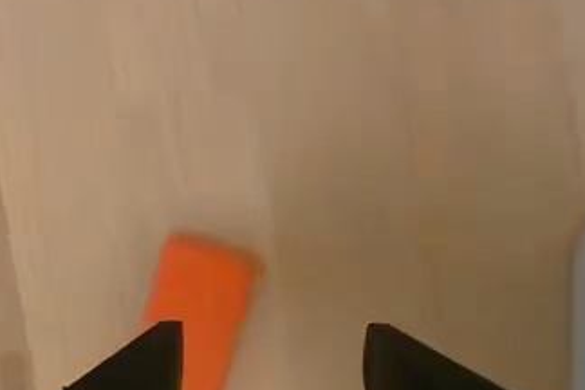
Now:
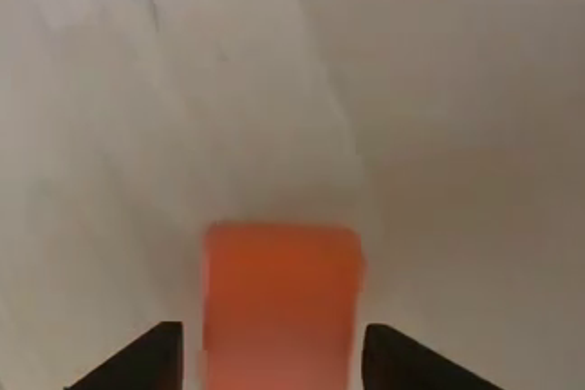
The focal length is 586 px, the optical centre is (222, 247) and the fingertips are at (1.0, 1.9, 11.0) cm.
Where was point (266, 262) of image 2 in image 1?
[197, 260]
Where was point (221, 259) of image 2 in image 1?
[174, 257]
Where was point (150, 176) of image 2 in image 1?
[149, 199]
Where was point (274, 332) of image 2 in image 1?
[192, 306]
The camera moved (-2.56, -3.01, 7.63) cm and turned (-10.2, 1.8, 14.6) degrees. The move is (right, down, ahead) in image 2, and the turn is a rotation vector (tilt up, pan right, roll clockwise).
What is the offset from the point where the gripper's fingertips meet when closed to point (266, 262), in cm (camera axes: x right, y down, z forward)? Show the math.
Match in image 1: (197, 260)
Lens distortion: small
Without the rotation = (197, 260) rotated by (10.2, -1.8, -14.6) degrees = (169, 164)
Disparity in y = 164 - 262 = -98 px
Pixels from centre = 164 - 247 = -83 px
Depth = (focal length * move down - pixels from centre * move ahead) / disparity = (586 * (-3.01) - (-83) * 7.63) / (-98) = (-1763.86 - (-633.29)) / (-98) = -1130.57 / (-98) = 11.5 cm
Right of the camera = (x - centre x) * depth / focal length = (266 - 222) * 11.5 / 586 = 0.9 cm
Down from the camera = (y - centre y) * depth / focal length = (262 - 247) * 11.5 / 586 = 0.3 cm
From the fingertips = (right, down, depth) - fingertips = (0.9, 0.3, 11.5) - (1.0, 1.9, 11.0) = (-0.1, -1.6, 0.5) cm
Between the fingers? maybe
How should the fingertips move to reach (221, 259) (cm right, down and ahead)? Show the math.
Match in image 1: (174, 257)
Lens distortion: small
Without the rotation = (174, 257) rotated by (10.2, -1.8, -14.6) degrees = (146, 167)
Disparity in y = 167 - 259 = -92 px
Pixels from centre = 167 - 247 = -80 px
Depth = (focal length * move down - pixels from centre * move ahead) / disparity = (586 * (-3.01) - (-80) * 7.63) / (-92) = (-1763.86 - (-610.4)) / (-92) = -1153.46 / (-92) = 12.5 cm
Right of the camera = (x - centre x) * depth / focal length = (221 - 222) * 12.5 / 586 = 0.0 cm
Down from the camera = (y - centre y) * depth / focal length = (259 - 247) * 12.5 / 586 = 0.3 cm
From the fingertips = (right, down, depth) - fingertips = (0.0, 0.3, 12.5) - (1.0, 1.9, 11.0) = (-1.0, -1.6, 1.5) cm
Between the fingers? no
